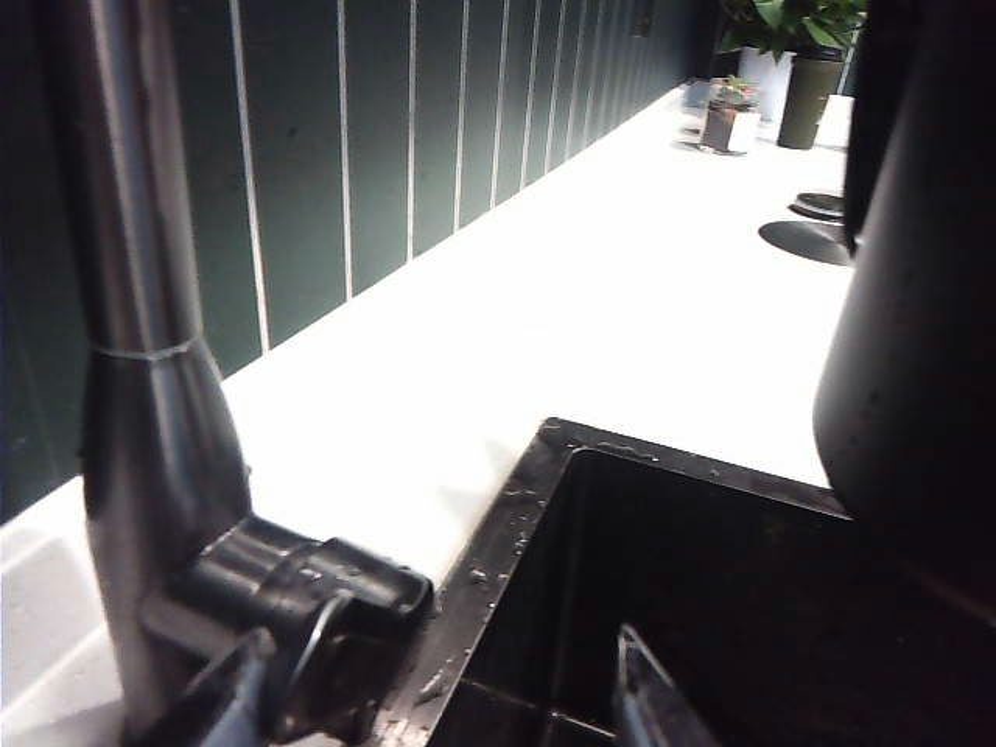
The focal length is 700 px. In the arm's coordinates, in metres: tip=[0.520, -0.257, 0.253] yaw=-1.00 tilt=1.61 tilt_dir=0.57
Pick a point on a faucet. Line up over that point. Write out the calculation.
Faucet: at (257, 590)
Spot straight below the gripper: below the picture
Gap right in the picture ≈ -0.057 m
Gap up in the picture ≈ 0.067 m
Picture right, in the arm's axes = (cos(yaw), sin(yaw)) = (cos(-1.00), sin(-1.00)) = (0.540, -0.841)
Picture up, in the arm's axes = (-sin(yaw), cos(yaw)) = (0.841, 0.540)
Move = gap right × picture right + gap up × picture up = -0.057 × (0.540, -0.841) + 0.067 × (0.841, 0.540) = (0.026, 0.084) m
Target = tip + move = (0.520, -0.257) + (0.026, 0.084) = (0.546, -0.173) m
Length of the move = √(0.026² + 0.084²) = 0.088 m
Already lined up (within 0.02 m)? 0.088 ≥ 0.02, so no
